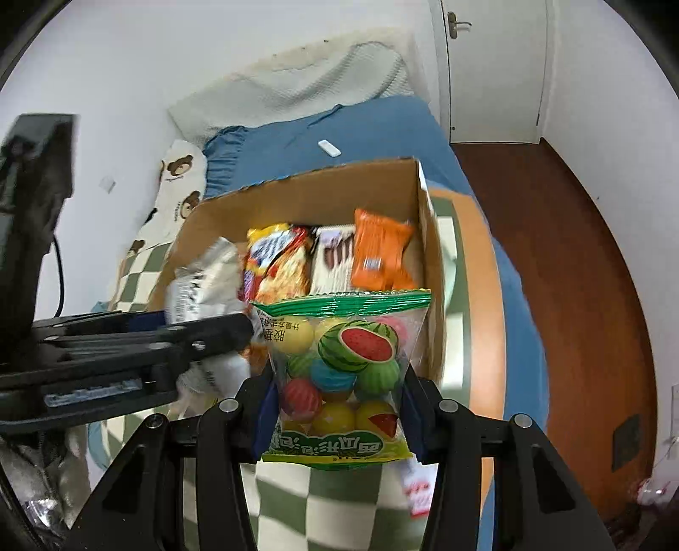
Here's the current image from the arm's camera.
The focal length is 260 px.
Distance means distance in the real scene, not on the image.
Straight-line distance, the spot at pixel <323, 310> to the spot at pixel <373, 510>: 26.6 centimeters.
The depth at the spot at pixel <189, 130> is 130.3 centimeters.
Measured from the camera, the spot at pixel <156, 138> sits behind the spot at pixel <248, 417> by 104.4 centimeters.
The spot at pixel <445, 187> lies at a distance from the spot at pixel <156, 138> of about 159.9 centimeters.
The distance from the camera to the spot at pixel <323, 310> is 9.3 centimeters.
